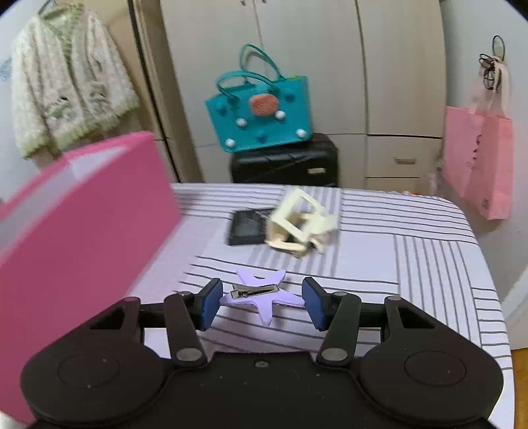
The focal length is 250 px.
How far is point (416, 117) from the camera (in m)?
0.756
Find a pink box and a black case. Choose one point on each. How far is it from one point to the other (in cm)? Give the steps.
Pink box: at (83, 230), depth ~ 15.5 cm
Black case: at (309, 163), depth ~ 73.5 cm
Offset across the image ~ 35.1 cm
Depth offset = 73.5 - 15.5 = 58.0 cm
Straight-line distance = sqrt(offset across the image**2 + depth offset**2) = sqrt(35.1**2 + 58.0**2) = 67.8 cm
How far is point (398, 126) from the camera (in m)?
0.798
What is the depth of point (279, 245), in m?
0.213
